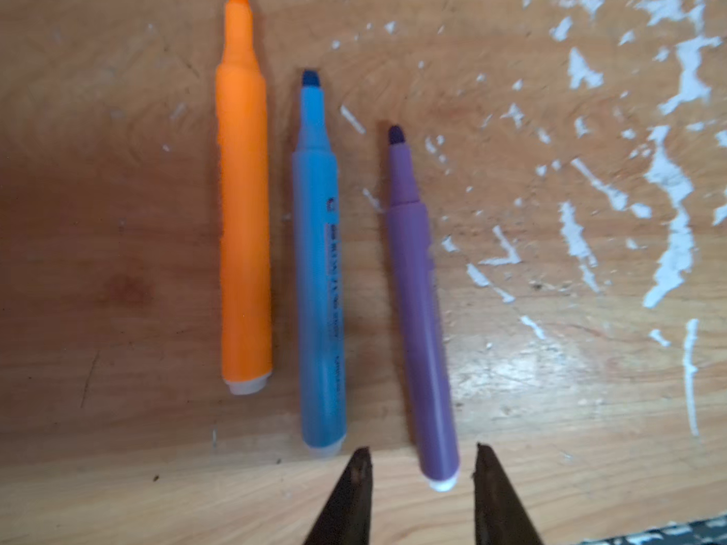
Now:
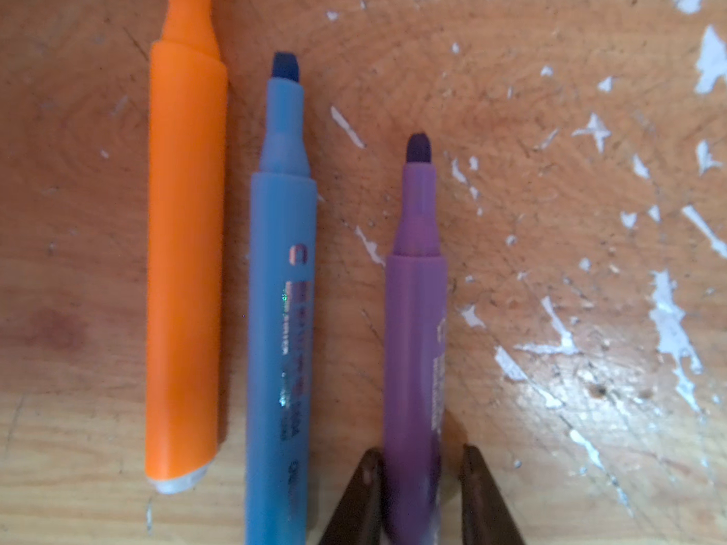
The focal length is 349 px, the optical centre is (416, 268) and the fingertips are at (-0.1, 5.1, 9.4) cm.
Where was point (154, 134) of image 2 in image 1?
[222, 131]
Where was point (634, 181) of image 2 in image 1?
[541, 145]
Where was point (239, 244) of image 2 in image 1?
[276, 208]
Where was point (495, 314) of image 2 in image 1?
[464, 241]
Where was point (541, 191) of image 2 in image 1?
[485, 155]
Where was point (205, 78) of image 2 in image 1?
[255, 89]
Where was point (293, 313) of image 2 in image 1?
[329, 248]
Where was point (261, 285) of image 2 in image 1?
[307, 228]
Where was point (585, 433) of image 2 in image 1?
[531, 317]
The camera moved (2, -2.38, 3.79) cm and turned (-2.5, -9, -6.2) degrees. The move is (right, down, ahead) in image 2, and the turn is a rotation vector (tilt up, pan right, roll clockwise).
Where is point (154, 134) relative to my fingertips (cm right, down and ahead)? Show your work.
In image 1: (222, 131)
Lens distortion: small
With the camera's turn undone = (222, 131) rotated by (2.5, 9, 6.2) degrees = (301, 107)
Shift in x = 301 - 154 = 147 px
Pixels from centre = 301 - 416 = -115 px
Depth = (focal length · move right - pixels from centre · move ahead) / shift = (349 · 2 - (-115) · 3.79) / 147 = (698 - (-435.85)) / 147 = 1133.85 / 147 = 7.7 cm
Right of the camera ≈ -5.8 cm
Down from the camera ≈ -2.7 cm
From the fingertips = (right, down, depth) - fingertips = (-5.8, -2.7, 7.7) - (-0.1, 5.1, 9.4) = (-5.7, -7.8, -1.7) cm
Would the fingertips close on that exact spot? no
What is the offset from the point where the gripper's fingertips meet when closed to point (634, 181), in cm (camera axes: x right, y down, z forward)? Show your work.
In image 1: (541, 145)
Lens distortion: small, but non-square pixels can throw off triangulation
Estimated depth ≈ 8.9 cm
Right of the camera = (x - centre x) · depth / focal length = (634 - 416) · 8.9 / 349 = 5.6 cm
Down from the camera = (y - centre y) · depth / focal length = (181 - 268) · 8.9 / 349 = -2.2 cm
From the fingertips = (right, down, depth) - fingertips = (5.6, -2.2, 8.9) - (-0.1, 5.1, 9.4) = (5.7, -7.3, -0.5) cm
Would the fingertips close on that exact spot? no
